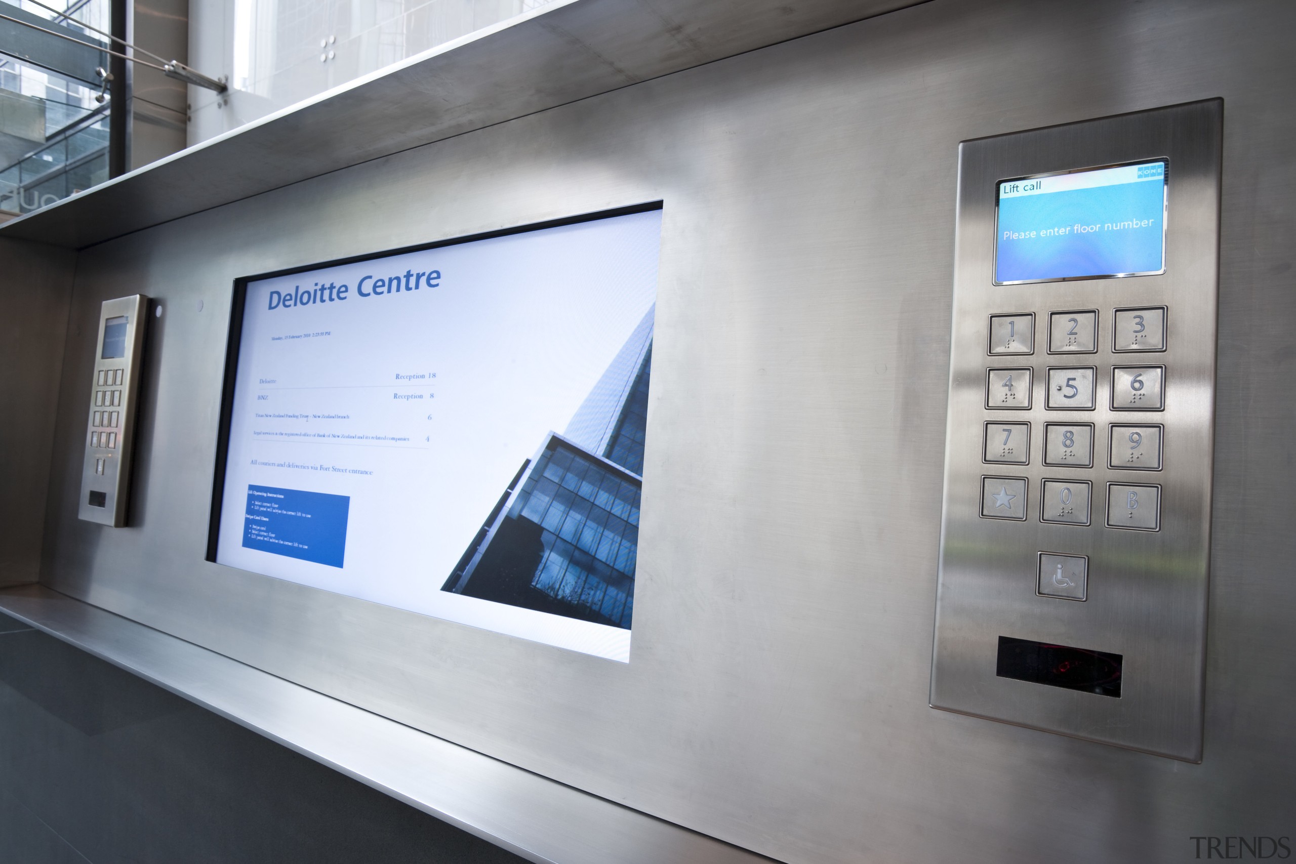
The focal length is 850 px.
Which one is less deep in the scene, the digital display screen at (454,430) or the intercom panel at (1081,432)? Use a full sentence. Answer: Looking at the digital display screen at (454,430) and the intercom panel at (1081,432), what sits nearer the lens is the intercom panel.
depth of pixel (1061,518)
Use a full sentence. Answer: Measured from the camera, pixel (1061,518) is 51.2 cm away.
ok so pixel (210,520) and the keypad on intercom at (1075,432), which one is further away from the camera in this shot
Use a full sentence. Answer: Of pixel (210,520) and the keypad on intercom at (1075,432), the one sitting further away is pixel (210,520).
